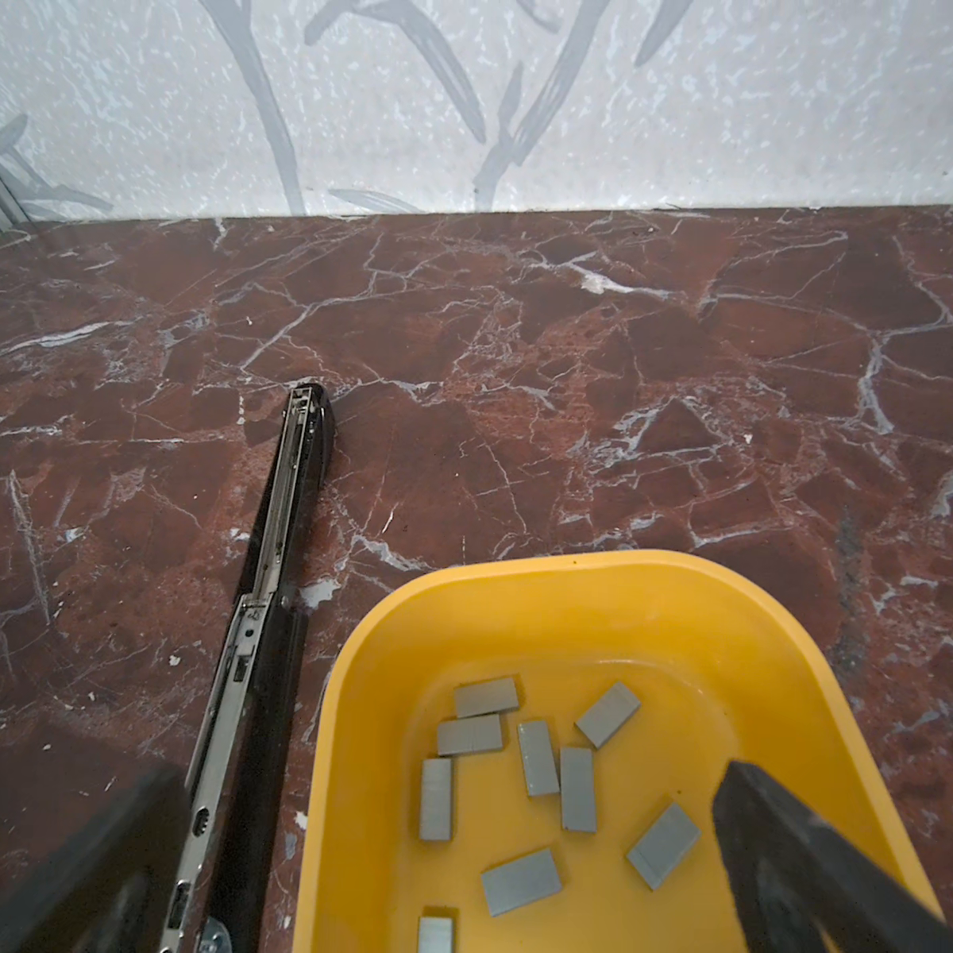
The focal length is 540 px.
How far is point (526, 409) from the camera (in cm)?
34.2
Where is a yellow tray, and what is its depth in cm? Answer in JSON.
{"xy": [653, 620], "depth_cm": 21.8}
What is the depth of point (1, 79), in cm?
55.1
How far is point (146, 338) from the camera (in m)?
0.450
